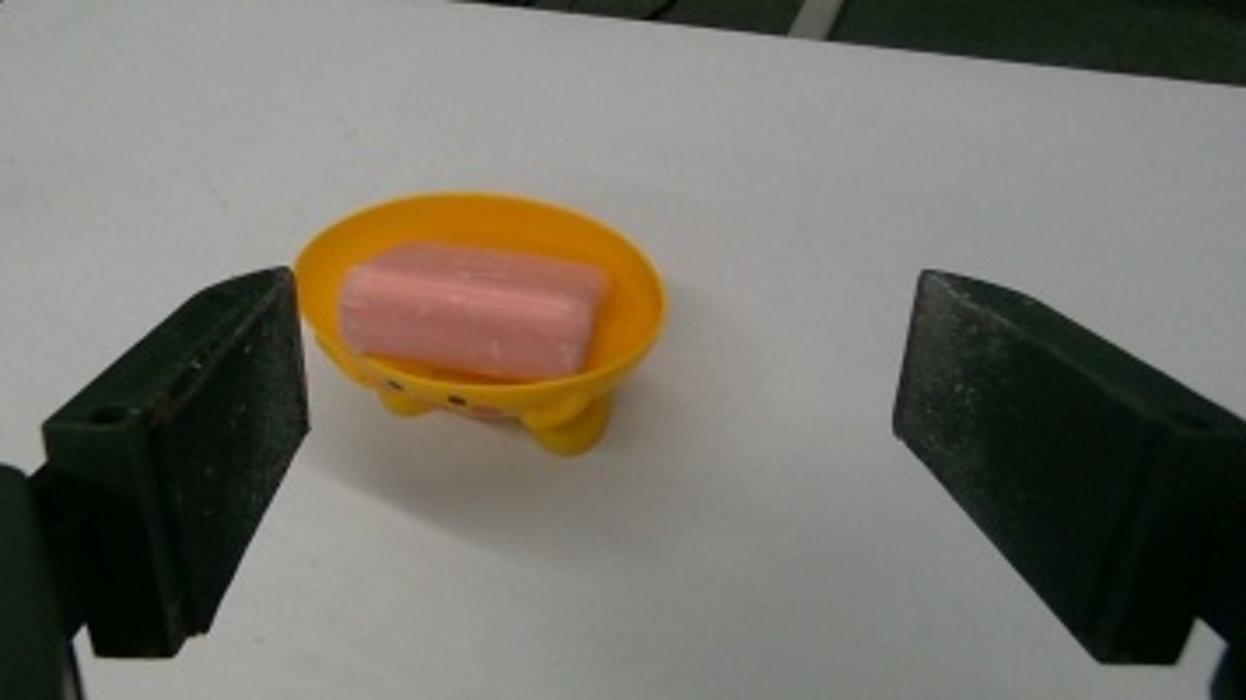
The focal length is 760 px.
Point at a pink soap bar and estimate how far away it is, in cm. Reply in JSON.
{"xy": [481, 309], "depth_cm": 21.6}
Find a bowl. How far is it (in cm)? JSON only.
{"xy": [484, 222], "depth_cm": 27.0}
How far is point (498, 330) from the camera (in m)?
0.216
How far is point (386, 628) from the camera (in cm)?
23.5
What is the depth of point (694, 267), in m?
0.302
